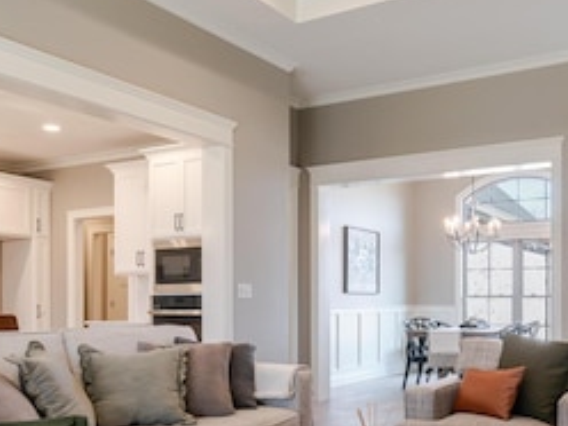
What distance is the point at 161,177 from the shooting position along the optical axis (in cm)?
616

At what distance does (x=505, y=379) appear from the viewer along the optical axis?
3152 millimetres

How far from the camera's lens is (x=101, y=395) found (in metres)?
3.08

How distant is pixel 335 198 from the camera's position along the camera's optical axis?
840cm

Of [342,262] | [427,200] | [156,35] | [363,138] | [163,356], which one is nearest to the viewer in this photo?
[163,356]

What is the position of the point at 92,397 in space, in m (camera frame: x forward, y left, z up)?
(3.08, 0.85, -0.85)

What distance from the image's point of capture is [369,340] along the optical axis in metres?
8.92

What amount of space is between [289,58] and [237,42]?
1.63 ft

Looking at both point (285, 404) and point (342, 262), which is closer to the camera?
point (285, 404)

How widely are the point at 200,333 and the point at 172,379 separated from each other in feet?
7.06

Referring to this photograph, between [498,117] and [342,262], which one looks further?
[342,262]

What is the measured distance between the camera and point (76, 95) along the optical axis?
4122mm

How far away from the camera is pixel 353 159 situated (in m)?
6.11

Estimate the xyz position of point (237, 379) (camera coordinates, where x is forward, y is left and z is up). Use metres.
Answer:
(3.50, 0.24, -0.88)

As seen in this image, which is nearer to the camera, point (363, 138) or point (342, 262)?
point (363, 138)

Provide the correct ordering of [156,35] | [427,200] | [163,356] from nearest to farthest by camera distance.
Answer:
[163,356] → [156,35] → [427,200]

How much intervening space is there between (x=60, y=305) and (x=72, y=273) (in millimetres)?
413

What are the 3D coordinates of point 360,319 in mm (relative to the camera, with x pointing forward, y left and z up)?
(8746, -1038, -1432)

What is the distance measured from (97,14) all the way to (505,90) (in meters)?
3.05

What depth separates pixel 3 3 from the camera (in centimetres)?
382

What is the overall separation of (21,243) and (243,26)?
182 inches

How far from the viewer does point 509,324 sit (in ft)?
29.9

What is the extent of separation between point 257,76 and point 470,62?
1.68 metres
